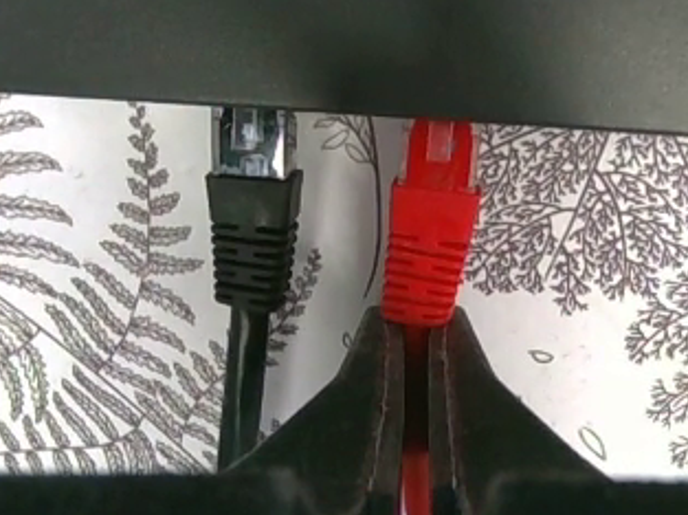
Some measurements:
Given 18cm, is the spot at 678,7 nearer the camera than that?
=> Yep.
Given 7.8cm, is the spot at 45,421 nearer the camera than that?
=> Nope.
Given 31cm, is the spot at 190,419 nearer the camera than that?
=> Yep.
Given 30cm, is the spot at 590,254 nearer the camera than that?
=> Yep.
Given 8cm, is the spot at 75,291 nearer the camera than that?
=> Nope.
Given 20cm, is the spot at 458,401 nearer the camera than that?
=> Yep.
